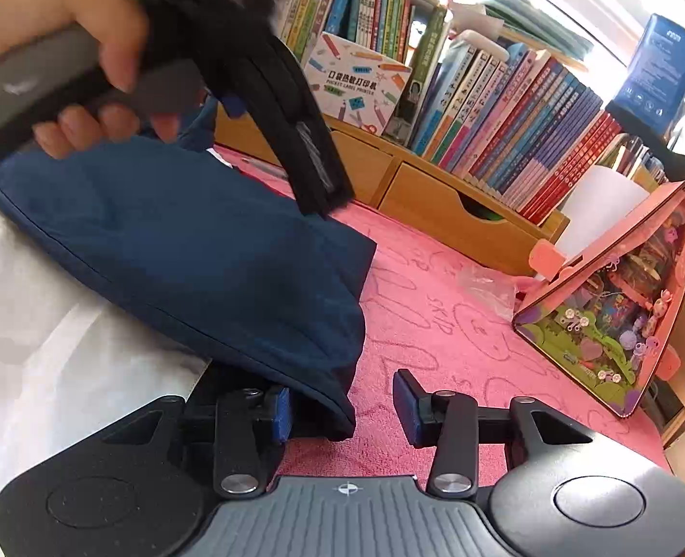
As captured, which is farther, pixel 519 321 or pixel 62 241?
pixel 519 321

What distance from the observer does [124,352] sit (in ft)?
0.420

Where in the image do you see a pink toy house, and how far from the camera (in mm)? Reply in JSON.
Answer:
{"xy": [630, 316], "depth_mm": 281}

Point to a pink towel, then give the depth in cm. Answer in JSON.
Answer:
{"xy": [437, 307], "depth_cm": 31.2}

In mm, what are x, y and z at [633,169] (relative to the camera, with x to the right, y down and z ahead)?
(383, -149, 348)

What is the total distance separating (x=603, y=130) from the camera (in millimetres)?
389

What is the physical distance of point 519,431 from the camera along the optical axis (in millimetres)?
72

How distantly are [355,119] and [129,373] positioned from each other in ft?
1.209

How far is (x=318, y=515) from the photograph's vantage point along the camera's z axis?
48 mm

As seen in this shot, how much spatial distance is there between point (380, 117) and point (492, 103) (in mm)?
148

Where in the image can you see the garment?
(195, 248)

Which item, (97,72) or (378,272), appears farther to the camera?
(378,272)

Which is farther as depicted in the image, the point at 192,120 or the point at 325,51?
the point at 325,51

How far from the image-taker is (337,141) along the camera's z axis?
1.341ft

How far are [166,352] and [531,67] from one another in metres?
0.500

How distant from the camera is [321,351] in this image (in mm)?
145

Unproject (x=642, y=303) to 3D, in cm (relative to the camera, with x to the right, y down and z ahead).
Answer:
(30.2, 2.1, 27.2)

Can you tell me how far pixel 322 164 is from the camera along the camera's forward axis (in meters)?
0.123

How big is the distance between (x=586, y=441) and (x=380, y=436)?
117mm

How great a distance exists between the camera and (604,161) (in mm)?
395
